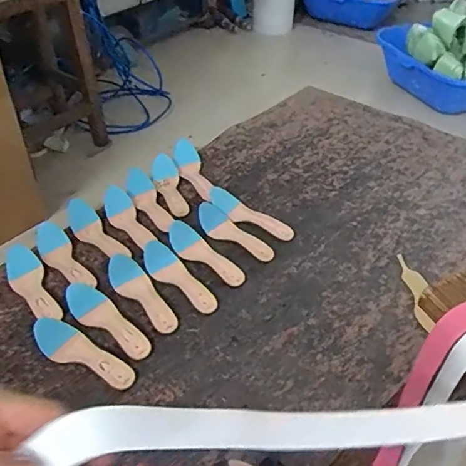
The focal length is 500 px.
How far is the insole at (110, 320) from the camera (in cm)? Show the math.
Endpoints: (65, 290), (151, 349)
Physical span ≈ 21.8 cm
Span in pixels = √((151 - 65)² + (349 - 290)²) = 104 px
Depth = focal length × physical span / span in pixels = 500 × 21.8 / 104 = 104.8 cm
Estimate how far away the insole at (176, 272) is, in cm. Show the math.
Endpoints: (144, 245), (209, 314)
Physical span ≈ 21.1 cm
Span in pixels = √((209 - 144)² + (314 - 245)²) = 95 px
Depth = focal length × physical span / span in pixels = 500 × 21.1 / 95 = 111.1 cm
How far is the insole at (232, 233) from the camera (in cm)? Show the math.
Endpoints: (198, 208), (269, 261)
Physical span ≈ 21.9 cm
Span in pixels = √((269 - 198)² + (261 - 208)²) = 89 px
Depth = focal length × physical span / span in pixels = 500 × 21.9 / 89 = 123.0 cm
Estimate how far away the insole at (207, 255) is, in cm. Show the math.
Endpoints: (170, 227), (239, 286)
Physical span ≈ 21.5 cm
Span in pixels = √((239 - 170)² + (286 - 227)²) = 91 px
Depth = focal length × physical span / span in pixels = 500 × 21.5 / 91 = 118.1 cm
